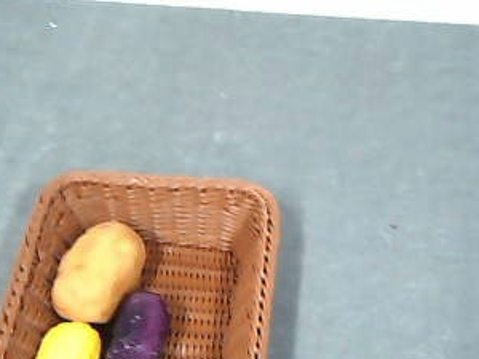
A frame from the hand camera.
To put the potato dead centre, is aiming the camera a bit more to the right the correct fix?
1. yes
2. no
2. no
Measuring in pixels up from the bottom edge of the photo, is the yellow corn cob at a lesser height than the potato?
1. yes
2. no
1. yes
Would a small pan to the left move the yellow corn cob closer to the edge of the picture?
1. yes
2. no
2. no
